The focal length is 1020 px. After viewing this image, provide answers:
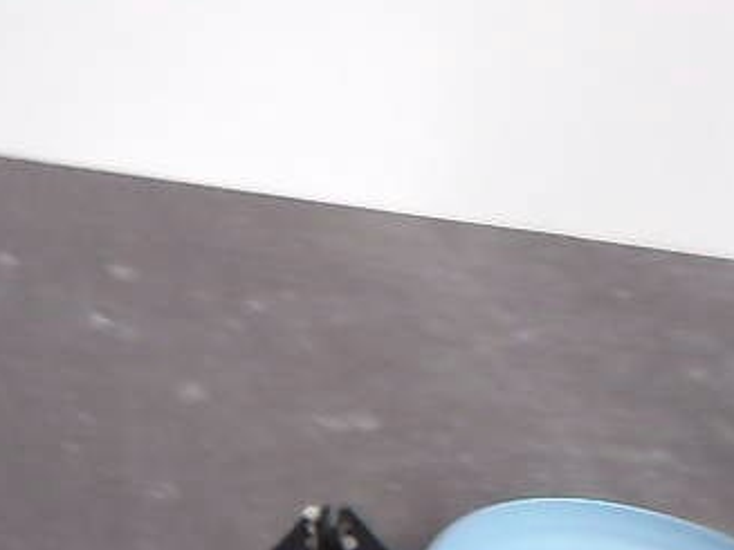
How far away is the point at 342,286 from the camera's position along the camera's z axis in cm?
67.0

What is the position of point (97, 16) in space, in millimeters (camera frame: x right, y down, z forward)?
(-190, -181, 726)

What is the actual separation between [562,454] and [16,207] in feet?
1.231

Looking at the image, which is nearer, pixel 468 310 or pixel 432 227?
pixel 468 310

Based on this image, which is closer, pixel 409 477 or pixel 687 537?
pixel 687 537

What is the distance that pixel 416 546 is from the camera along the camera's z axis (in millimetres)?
414

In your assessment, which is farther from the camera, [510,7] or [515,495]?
[510,7]

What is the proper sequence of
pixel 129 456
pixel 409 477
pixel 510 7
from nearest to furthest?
1. pixel 129 456
2. pixel 409 477
3. pixel 510 7

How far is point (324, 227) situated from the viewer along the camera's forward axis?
2.535ft

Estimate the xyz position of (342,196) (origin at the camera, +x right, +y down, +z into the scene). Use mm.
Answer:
(-20, -64, 836)

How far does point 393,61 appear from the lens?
2.632 feet

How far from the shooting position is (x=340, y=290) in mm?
661

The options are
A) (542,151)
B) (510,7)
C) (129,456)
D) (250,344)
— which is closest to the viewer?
(129,456)

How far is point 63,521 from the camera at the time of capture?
0.367 m

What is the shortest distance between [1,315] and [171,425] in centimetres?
12.1

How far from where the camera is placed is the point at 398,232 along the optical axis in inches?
31.74

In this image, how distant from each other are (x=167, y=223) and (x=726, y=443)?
0.382 metres

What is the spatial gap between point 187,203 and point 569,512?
1.350ft

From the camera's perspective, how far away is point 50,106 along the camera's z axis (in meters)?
0.741

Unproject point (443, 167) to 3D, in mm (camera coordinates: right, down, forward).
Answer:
(63, -89, 853)

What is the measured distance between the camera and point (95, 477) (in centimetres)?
39.9

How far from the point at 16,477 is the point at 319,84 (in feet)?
1.560

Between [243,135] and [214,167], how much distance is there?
0.033m
